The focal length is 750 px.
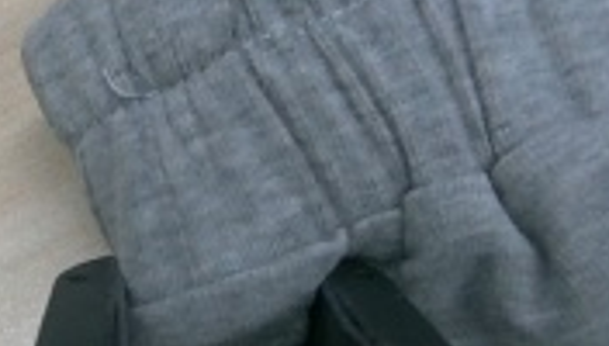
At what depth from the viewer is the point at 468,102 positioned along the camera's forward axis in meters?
0.111

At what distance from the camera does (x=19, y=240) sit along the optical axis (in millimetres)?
116

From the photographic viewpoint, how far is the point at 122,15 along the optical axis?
10.3 cm

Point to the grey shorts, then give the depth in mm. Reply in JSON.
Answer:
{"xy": [544, 112], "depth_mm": 113}

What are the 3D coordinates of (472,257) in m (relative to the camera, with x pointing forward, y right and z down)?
(0.105, 0.022, 0.011)

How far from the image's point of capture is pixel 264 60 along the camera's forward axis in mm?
107

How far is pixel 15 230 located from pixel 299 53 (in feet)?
0.173

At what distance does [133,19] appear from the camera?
0.339 feet

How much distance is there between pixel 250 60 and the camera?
0.107 meters

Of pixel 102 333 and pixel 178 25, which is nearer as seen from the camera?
pixel 102 333

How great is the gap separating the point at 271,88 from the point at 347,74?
0.011 metres

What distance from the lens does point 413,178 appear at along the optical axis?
0.350ft

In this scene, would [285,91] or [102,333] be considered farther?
[285,91]

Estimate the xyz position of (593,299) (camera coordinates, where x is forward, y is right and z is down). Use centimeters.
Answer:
(10.4, 3.6, 1.7)

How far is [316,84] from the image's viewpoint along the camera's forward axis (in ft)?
0.351
